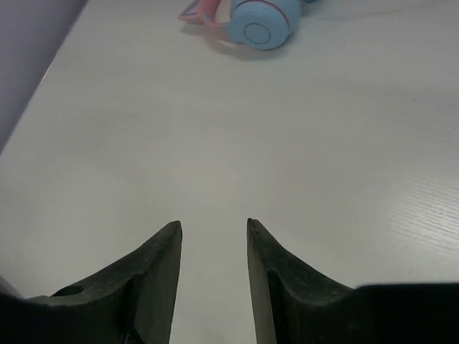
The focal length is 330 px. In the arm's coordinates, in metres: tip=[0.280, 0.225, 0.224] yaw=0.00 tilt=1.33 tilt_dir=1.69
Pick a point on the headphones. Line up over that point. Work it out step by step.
Headphones: pixel (265, 10)
Where the gripper would land: (308, 283)
Error right in the picture ≈ 0.003 m
Error up in the picture ≈ 0.276 m
Picture right, in the arm's axes = (cos(yaw), sin(yaw)) = (cos(0.00), sin(0.00)) = (1.000, 0.000)
Picture up, in the arm's axes = (-sin(yaw), cos(yaw)) = (0.000, 1.000)
Move = error right * picture right + error up * picture up = 0.003 * (1.000, 0.000) + 0.276 * (0.000, 1.000) = (0.003, 0.276) m
New position = tip + move = (0.280, 0.225) + (0.003, 0.276) = (0.283, 0.501) m
Length of the move = sqrt(0.003^2 + 0.276^2) = 0.276 m
Lined up to begin with (within 0.02 m)? 0.276 >= 0.02, so no
